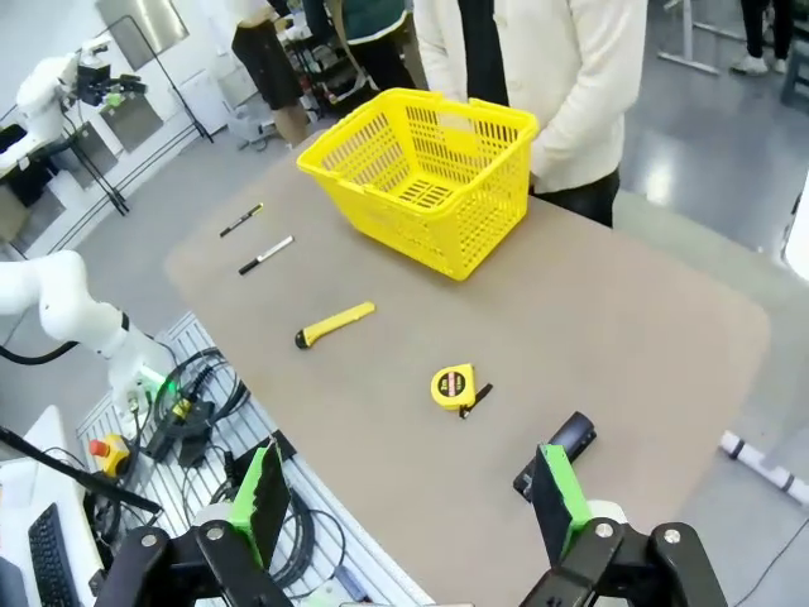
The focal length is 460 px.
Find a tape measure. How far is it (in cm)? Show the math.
Position in the image: (453, 392)
Endpoints: (440, 405), (473, 372)
Size in the image = sqrt((473 - 440)^2 + (405 - 372)^2) = 47 px
True size: about 6.3 cm
Distance from the camera = focal length * true size / size in the image = 460 * 6.3 / 47 = 61.7 cm
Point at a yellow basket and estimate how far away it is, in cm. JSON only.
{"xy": [425, 171], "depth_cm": 91.1}
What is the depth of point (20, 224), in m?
3.04
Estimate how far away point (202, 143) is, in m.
3.86
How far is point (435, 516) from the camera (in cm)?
53.0
